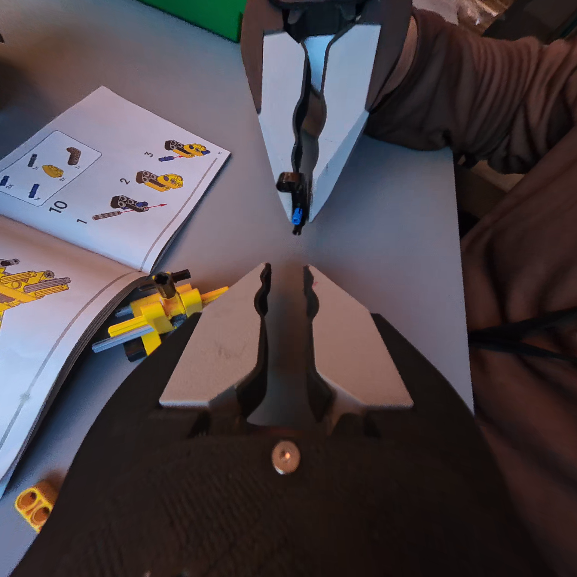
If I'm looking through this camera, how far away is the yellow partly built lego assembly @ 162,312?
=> 10.6 centimetres
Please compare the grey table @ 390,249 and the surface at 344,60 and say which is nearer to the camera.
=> The surface at 344,60
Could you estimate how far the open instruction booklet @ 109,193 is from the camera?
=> 15.3 centimetres
